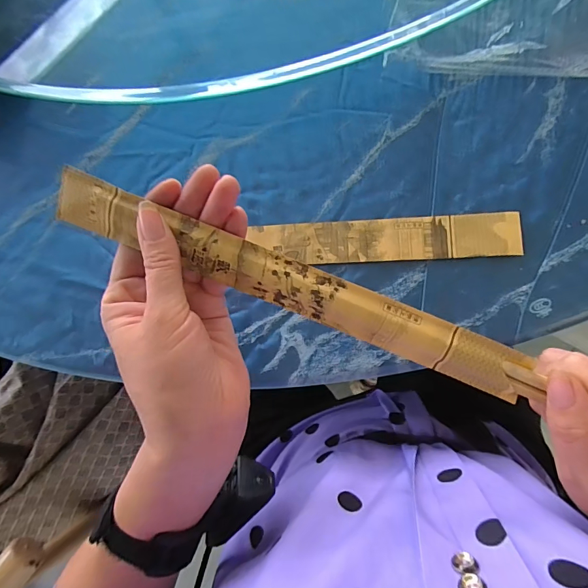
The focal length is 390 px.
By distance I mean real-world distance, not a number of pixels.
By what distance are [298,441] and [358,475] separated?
0.154m

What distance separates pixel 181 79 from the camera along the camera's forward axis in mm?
321

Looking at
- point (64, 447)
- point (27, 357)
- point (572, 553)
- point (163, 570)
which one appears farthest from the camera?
point (64, 447)

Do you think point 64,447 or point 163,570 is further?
point 64,447

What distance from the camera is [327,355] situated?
28.1 centimetres

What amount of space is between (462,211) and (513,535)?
0.659 feet

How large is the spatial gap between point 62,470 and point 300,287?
1.608 ft

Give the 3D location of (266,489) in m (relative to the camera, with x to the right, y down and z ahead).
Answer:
(-0.019, 0.136, 0.272)

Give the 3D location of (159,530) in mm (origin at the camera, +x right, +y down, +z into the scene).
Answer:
(-78, 136, 224)

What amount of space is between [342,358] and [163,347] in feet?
0.454

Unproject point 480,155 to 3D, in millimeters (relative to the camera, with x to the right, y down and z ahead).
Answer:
(135, -101, 283)

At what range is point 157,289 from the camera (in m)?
0.189

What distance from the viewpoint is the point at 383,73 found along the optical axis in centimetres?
29.9

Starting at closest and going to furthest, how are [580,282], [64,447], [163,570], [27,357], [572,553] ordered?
1. [572,553]
2. [163,570]
3. [580,282]
4. [27,357]
5. [64,447]

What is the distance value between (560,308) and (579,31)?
0.204 metres

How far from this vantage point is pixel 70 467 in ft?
1.679

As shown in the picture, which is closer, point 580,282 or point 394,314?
point 394,314

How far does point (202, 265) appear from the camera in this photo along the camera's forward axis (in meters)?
0.209

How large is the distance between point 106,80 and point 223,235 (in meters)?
0.203

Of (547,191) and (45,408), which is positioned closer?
(547,191)

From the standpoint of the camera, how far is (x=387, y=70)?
0.298 metres

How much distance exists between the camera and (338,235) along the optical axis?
11.24 inches

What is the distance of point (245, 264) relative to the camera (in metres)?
0.203
